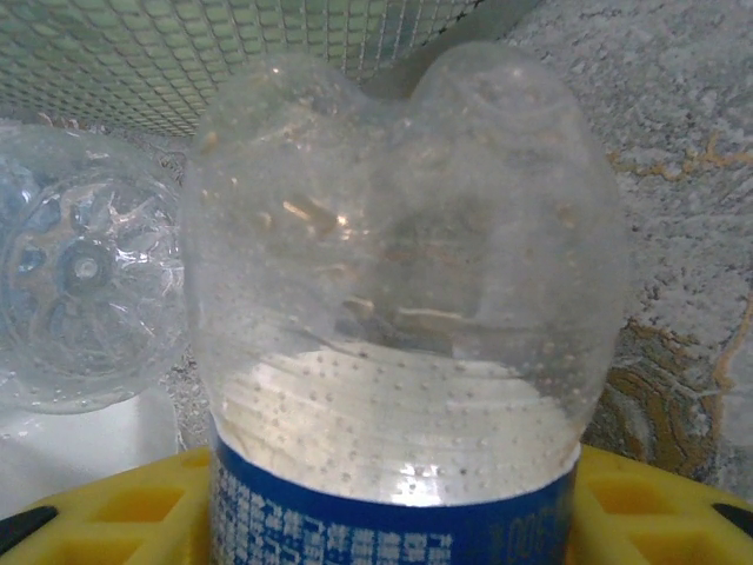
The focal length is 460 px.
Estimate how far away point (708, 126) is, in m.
0.079
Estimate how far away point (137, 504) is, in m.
0.070
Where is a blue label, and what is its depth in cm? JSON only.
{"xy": [271, 520], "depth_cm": 5.1}
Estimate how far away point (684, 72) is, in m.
0.081
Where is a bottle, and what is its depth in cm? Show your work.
Pixel: (92, 311)
Edges: (93, 134), (93, 410)
Span in pixels = 410 - 134 = 276 px
Physical span ≈ 6.2 cm
Distance from the camera = focal length · physical span / span in pixels = 460 · 6.2 / 276 = 10.3 cm
